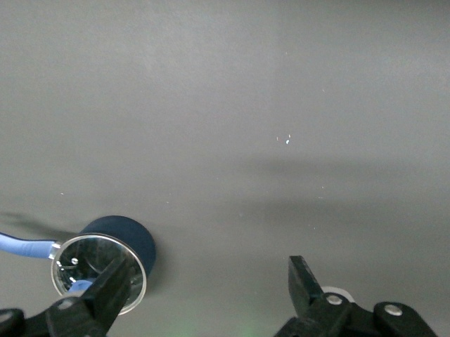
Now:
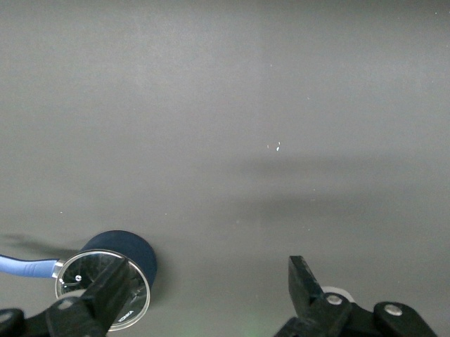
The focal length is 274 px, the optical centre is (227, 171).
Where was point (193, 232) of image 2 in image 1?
[195, 222]
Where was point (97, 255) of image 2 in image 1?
[95, 239]
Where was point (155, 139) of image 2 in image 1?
[161, 124]
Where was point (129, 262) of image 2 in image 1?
[127, 248]
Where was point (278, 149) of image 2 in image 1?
[287, 142]
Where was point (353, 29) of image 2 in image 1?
[377, 18]
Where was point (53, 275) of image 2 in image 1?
[50, 256]
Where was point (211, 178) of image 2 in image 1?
[216, 168]
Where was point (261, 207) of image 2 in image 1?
[267, 201]
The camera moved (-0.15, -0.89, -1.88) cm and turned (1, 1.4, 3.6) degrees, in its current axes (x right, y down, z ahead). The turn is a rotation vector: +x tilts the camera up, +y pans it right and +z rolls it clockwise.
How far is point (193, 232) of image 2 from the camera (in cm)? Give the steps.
Same point in image 1: (195, 222)
Lens distortion: small
With the camera's turn undone = (195, 222) rotated by (-1, -1.4, -3.6) degrees = (192, 229)
Parallax in y = 229 - 232 = -3 px, too small to triangulate
Depth ~ 55.8 cm
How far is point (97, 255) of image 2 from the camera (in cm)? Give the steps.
Same point in image 1: (95, 239)
Lens distortion: small
With the camera's turn undone = (95, 239) rotated by (-1, -1.4, -3.6) degrees = (91, 253)
Parallax in x = 91 - 97 = -6 px, too small to triangulate
Depth ~ 47.4 cm
